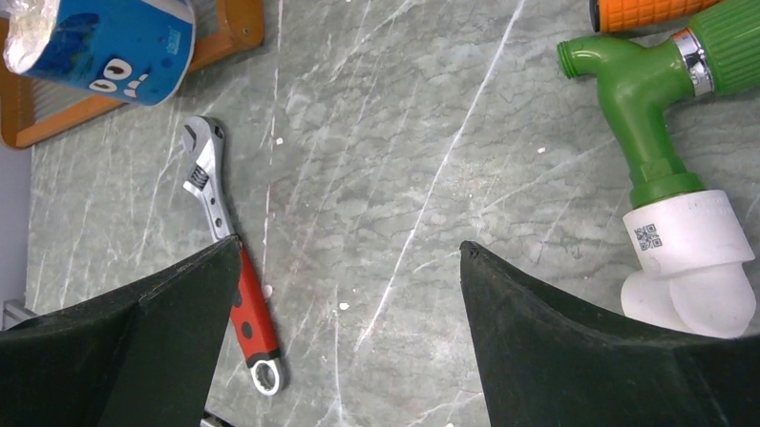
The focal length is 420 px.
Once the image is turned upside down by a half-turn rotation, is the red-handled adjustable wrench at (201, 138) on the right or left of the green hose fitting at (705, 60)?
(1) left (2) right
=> (2)
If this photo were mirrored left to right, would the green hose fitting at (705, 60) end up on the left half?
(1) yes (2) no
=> (1)
